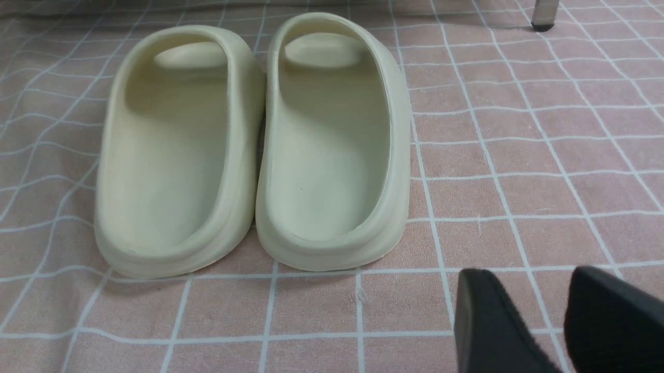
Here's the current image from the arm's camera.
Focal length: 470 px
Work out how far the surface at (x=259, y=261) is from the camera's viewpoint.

0.269 metres

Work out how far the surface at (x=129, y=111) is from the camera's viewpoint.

0.300 metres

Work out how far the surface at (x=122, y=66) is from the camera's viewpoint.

0.298 metres

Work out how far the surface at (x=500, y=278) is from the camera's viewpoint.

0.247 metres

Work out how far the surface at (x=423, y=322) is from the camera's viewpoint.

0.232 metres

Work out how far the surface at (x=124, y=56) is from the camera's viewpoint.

0.445 metres

